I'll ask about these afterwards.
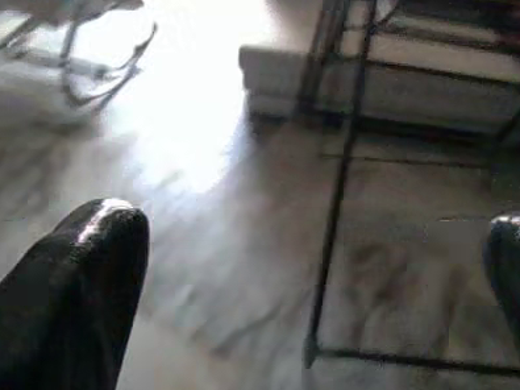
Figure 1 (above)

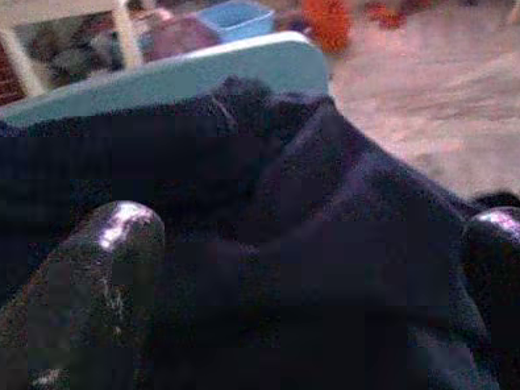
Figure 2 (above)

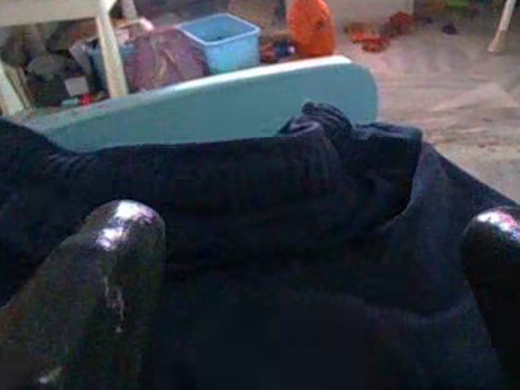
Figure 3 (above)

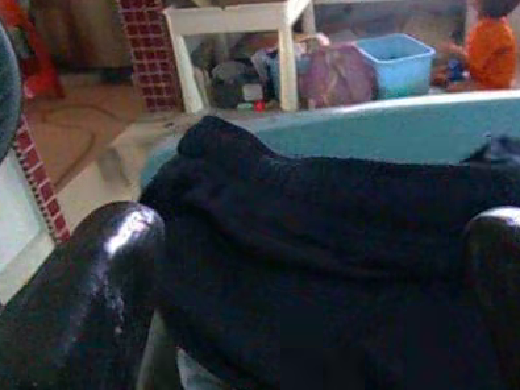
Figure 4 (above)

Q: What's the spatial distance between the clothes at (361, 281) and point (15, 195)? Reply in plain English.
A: Just about 1.241 m.
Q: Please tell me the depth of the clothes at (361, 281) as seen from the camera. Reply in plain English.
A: 0.235 m.
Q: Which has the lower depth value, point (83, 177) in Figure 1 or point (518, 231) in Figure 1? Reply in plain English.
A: Point (518, 231) in Figure 1 is in front.
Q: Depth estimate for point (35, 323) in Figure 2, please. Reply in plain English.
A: I'd say 0.064 m.
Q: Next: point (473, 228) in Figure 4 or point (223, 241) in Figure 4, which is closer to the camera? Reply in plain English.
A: The closer one is point (473, 228) in Figure 4.
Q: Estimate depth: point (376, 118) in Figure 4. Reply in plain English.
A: Its depth is about 0.432 m.
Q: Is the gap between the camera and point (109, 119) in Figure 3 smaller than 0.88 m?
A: yes
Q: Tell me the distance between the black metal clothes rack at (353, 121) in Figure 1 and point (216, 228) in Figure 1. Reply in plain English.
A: It's about 0.456 m.
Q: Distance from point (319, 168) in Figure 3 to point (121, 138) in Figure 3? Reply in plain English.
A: Best guess: 0.234 m.
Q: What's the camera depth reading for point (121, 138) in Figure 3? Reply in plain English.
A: It's 0.412 m away.
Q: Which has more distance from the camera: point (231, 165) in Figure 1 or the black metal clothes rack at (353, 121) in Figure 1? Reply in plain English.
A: That would be point (231, 165) in Figure 1.
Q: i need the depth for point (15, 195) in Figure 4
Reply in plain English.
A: Roughly 1.305 m.
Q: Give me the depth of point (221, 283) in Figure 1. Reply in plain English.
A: 0.999 m, roughly.
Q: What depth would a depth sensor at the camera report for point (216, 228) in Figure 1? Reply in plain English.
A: That's 1.114 m.
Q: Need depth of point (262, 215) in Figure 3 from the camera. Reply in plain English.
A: I'd say 0.218 m.
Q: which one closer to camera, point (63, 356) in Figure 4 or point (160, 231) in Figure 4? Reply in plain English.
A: Pretty sure it's point (63, 356) in Figure 4.
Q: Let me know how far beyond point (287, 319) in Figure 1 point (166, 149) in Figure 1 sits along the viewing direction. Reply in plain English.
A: Point (166, 149) in Figure 1 is farther by 0.362 m.
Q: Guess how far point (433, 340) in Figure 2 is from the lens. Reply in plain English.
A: 0.176 m.
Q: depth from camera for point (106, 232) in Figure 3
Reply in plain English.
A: Around 0.082 m.
